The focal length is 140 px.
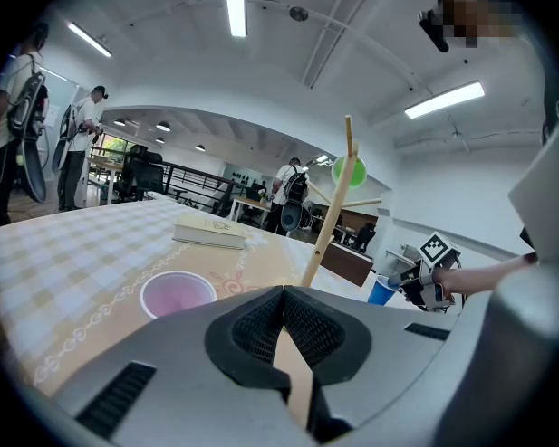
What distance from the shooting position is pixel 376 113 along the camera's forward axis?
7.406 ft

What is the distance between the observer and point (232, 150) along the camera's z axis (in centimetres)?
454.0

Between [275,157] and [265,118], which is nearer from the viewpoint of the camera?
[265,118]

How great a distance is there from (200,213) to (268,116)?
2.725m

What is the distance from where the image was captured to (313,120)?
247.0 cm

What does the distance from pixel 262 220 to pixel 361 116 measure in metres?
3.914

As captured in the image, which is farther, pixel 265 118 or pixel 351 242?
pixel 351 242

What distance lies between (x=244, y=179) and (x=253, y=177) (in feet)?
1.159

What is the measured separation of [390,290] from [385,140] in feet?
13.773

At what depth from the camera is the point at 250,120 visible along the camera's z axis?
91.77 inches

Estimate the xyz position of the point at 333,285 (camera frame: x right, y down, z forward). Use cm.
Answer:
(16.8, 19.4, 39.1)

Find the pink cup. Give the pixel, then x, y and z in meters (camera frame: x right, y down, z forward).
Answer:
(177, 293), at (-0.120, 0.083, 0.130)

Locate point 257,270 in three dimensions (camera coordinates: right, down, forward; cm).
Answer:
(-5.8, 12.4, 35.2)

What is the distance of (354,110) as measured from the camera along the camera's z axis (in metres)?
2.463

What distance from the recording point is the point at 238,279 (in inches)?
11.34

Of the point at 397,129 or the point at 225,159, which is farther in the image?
the point at 225,159

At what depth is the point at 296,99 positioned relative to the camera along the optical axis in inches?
91.34

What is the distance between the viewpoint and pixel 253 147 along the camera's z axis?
4.634 meters
